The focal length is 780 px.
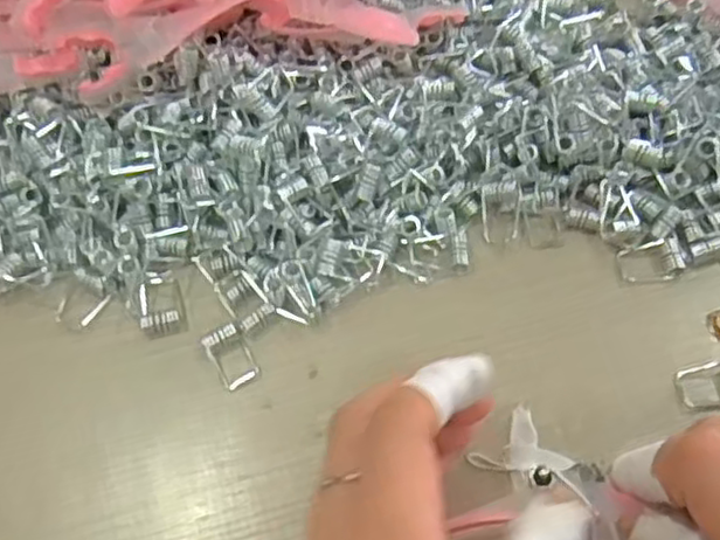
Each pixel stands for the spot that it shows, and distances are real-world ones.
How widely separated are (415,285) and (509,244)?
40 mm

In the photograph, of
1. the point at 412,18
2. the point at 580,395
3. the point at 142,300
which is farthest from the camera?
the point at 412,18

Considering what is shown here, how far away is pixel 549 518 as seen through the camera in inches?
7.70

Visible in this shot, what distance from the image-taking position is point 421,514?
0.187m

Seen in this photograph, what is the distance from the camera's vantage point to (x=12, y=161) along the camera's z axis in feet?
1.052

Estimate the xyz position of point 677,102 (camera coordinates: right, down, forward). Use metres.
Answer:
(0.126, -0.067, 0.307)

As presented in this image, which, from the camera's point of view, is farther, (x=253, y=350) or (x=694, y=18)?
(x=694, y=18)

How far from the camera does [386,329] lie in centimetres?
28.6

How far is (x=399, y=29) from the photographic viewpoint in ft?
1.057

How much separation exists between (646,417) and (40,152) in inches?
9.78

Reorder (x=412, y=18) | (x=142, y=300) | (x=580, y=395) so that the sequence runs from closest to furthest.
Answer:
(x=580, y=395)
(x=142, y=300)
(x=412, y=18)

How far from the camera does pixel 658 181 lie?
0.295 meters

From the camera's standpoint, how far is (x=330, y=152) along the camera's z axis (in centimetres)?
30.2

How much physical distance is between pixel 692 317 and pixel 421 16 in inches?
6.46

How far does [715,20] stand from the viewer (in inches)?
12.96

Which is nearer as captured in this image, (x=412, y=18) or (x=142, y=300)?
(x=142, y=300)

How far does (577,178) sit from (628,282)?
0.147ft

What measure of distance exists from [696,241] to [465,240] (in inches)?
3.32

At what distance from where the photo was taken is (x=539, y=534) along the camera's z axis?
0.633 feet

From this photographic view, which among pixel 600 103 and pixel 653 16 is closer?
pixel 600 103

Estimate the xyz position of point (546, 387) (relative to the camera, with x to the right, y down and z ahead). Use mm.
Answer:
(64, 40, 267)

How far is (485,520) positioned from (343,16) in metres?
0.205

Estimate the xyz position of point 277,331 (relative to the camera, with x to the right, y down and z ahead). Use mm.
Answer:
(-30, 22, 288)
